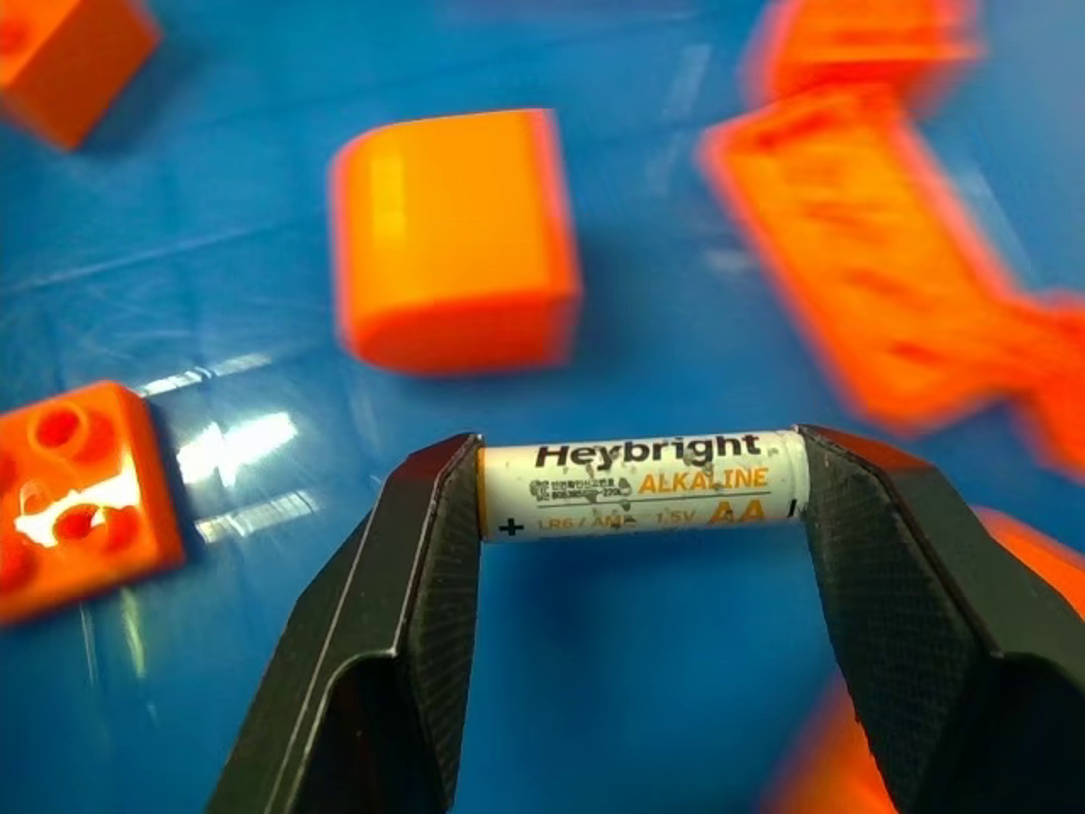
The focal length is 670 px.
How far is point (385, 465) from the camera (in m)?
0.123
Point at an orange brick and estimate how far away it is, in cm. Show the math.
Pixel: (89, 524)
Endpoints: (46, 402), (93, 593)
Span in the image = sqrt((93 - 46)^2 + (593 - 402)^2) = 197 px
Actual span ≈ 3.3 cm
Distance = focal length * actual span / span in the image = 670 * 3.3 / 197 = 11.2 cm
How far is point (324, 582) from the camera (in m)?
0.069
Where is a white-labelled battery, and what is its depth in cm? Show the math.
Pixel: (684, 482)
Endpoints: (481, 495), (807, 473)
Span in the image = sqrt((807 - 481)^2 + (495 - 473)^2) = 327 px
Actual span ≈ 4.6 cm
Distance = focal length * actual span / span in the image = 670 * 4.6 / 327 = 9.4 cm
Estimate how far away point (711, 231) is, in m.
0.139
